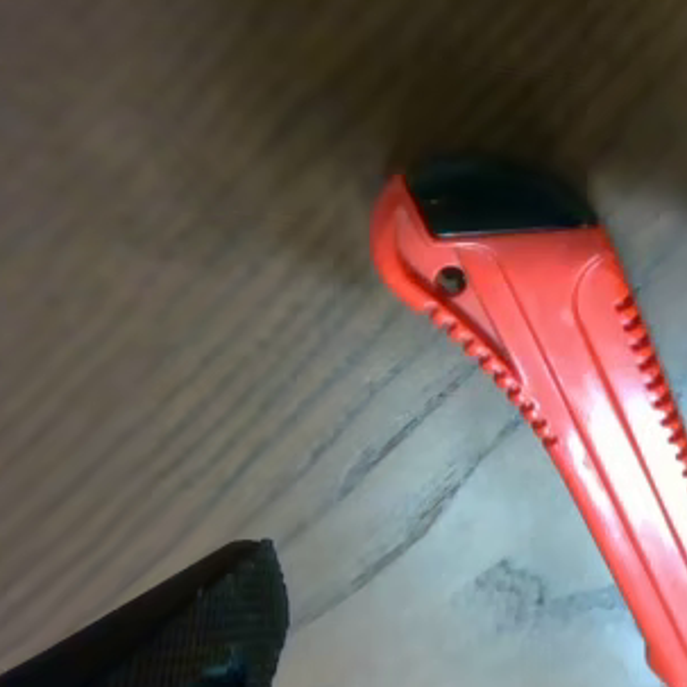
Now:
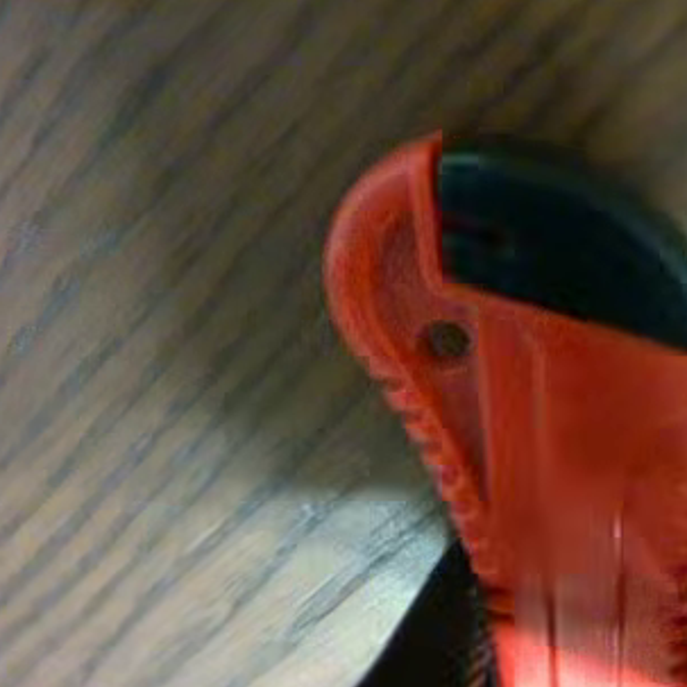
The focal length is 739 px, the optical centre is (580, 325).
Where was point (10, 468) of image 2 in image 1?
[181, 351]
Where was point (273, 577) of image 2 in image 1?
[342, 434]
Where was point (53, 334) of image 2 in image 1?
[222, 260]
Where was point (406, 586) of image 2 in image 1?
[430, 442]
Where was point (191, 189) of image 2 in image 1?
[316, 171]
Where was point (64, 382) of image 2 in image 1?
[224, 292]
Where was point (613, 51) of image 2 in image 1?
[563, 95]
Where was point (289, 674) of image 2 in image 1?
[346, 511]
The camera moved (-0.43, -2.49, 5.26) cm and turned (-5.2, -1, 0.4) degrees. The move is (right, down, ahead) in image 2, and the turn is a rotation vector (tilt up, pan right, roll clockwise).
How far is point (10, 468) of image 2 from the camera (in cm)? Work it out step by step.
In image 1: (181, 351)
Lens distortion: too large to triangulate
Depth by eye ≈ 8.9 cm
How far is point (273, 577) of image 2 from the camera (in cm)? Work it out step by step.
In image 1: (342, 434)
Lens distortion: small
Without the rotation = (342, 434) rotated by (5.2, 1, -0.4) degrees = (359, 367)
Shift in y = 367 − 577 = -210 px
Pixels from centre = 367 − 325 = 42 px
Depth = (focal length × move down − pixels from centre × move ahead) / shift = (739 × (-2.49) − 42 × 5.26) / (-210) = (-1840.11 − 220.92) / (-210) = -2061.03 / (-210) = 9.8 cm
